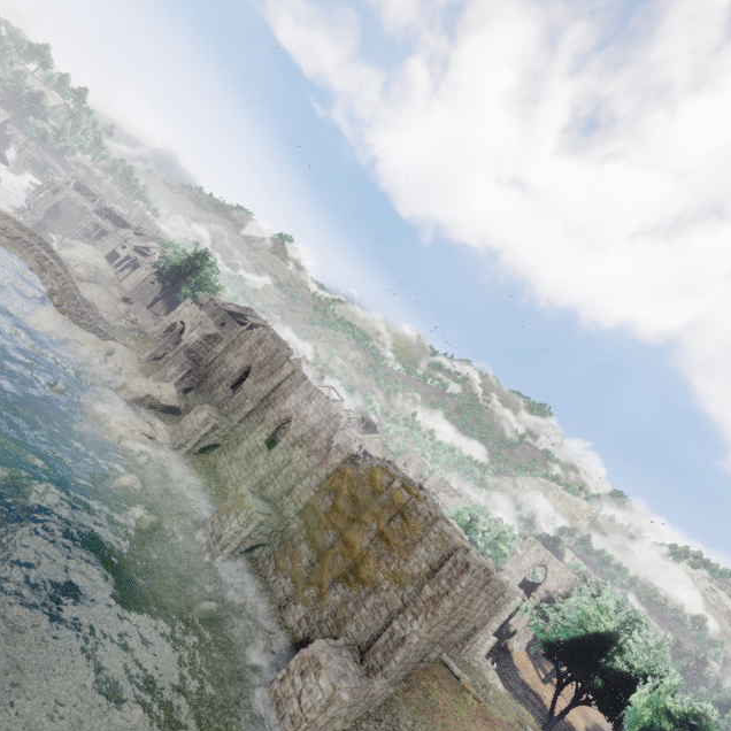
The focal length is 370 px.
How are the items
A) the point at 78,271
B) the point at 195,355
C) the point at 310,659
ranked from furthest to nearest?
the point at 78,271 > the point at 195,355 > the point at 310,659

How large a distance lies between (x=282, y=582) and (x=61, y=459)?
13.5 metres

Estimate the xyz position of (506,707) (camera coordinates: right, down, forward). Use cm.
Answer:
(930, 2259, 2413)

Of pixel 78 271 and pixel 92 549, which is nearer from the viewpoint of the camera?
pixel 92 549

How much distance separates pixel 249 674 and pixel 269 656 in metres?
1.22

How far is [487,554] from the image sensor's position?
175ft

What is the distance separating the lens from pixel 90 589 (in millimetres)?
14417

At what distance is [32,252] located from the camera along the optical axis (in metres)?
28.7

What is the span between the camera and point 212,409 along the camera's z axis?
94.7 ft

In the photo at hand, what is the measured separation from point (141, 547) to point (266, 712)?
9.15 metres

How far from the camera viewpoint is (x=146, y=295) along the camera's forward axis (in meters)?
62.0

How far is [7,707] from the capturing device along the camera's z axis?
32.2ft

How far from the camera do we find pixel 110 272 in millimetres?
56314

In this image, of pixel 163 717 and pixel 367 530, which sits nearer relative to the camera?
pixel 163 717

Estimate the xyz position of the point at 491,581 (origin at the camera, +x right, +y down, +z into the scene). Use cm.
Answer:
(708, 1213, 2058)

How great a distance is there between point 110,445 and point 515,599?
1208 inches

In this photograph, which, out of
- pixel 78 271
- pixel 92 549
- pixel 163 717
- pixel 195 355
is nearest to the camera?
pixel 163 717

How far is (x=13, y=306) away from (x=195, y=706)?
105 feet

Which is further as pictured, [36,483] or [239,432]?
[239,432]

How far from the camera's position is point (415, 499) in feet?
66.4

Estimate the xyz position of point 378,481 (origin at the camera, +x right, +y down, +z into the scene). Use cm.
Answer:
(79, 684, 2162)

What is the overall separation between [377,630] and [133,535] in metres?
12.8

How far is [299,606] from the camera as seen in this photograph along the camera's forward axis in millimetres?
19487
